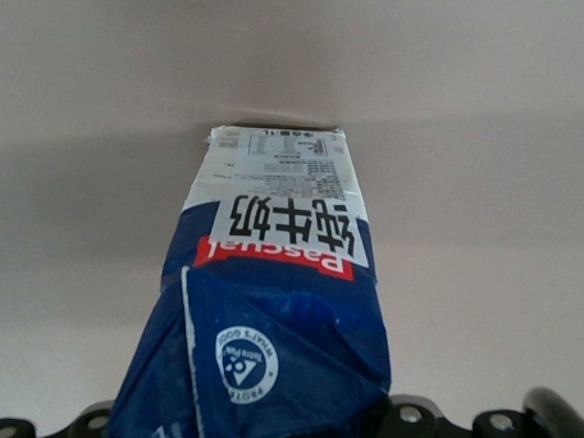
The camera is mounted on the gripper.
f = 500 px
the carton at (270, 313) depth estimate: 12cm
nearer to lens (the surface at (397, 90) / the surface at (267, 174)): The surface at (267, 174)
the carton at (270, 313) / the surface at (267, 174) distance: 9cm
the surface at (146, 247) vs the surface at (199, 37) closest: The surface at (199, 37)
